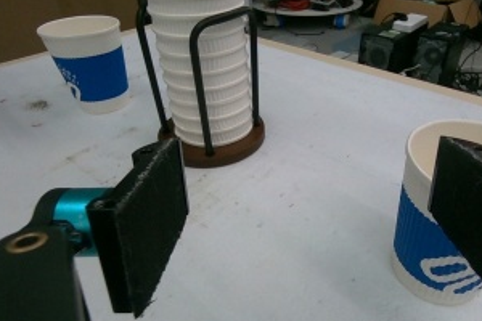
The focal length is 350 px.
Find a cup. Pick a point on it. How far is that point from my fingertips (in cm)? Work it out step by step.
Where the fingertips would meet: at (308, 197), depth ≈ 11.2 cm
Cup: at (81, 37), depth ≈ 34.2 cm
Ahead = object depth − fingertip depth = 34.2 − 11.2 = 23.0 cm
Right of the fingertips ≈ -20.6 cm
Down from the fingertips ≈ -14.5 cm
Straight-line distance = √(ahead² + right² + down²) = √(23.0² + (-20.6)² + (-14.5)²) = 34.1 cm
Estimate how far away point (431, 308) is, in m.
0.210
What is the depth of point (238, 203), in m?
0.285
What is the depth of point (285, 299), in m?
0.216
